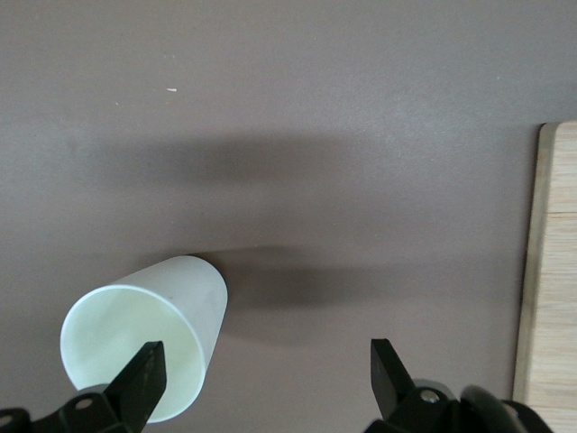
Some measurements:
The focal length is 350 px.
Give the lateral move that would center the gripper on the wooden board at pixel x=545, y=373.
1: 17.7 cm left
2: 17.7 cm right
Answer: 2: 17.7 cm right
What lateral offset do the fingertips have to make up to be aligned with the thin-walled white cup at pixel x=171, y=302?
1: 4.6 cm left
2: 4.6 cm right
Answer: 1: 4.6 cm left
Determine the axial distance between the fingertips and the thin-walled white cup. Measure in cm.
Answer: 0.6 cm
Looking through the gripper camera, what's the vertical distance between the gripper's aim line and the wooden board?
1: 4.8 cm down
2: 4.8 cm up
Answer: 1: 4.8 cm down
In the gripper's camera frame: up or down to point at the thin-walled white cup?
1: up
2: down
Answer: 1: up
